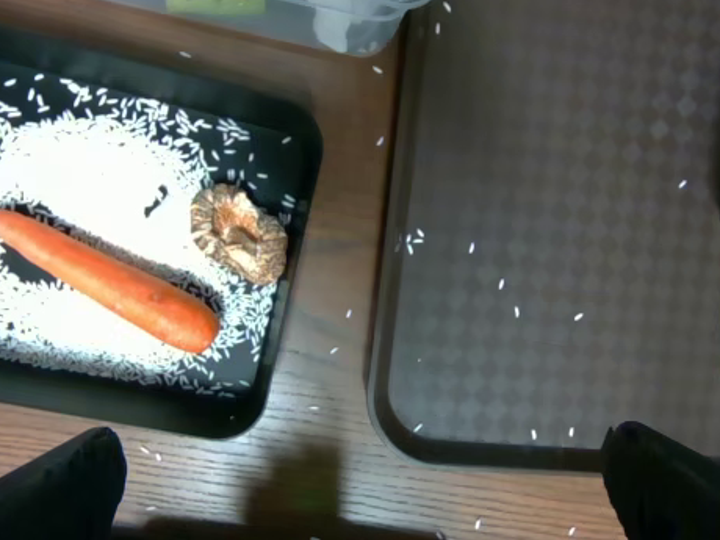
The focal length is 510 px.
Measured from the camera, pixel (459, 287) is thirty-two centimetres away.
The camera's distance to pixel (542, 63) is greater than its distance to pixel (108, 277) by four centimetres.
The camera is separated from pixel (52, 359) by thirty centimetres.
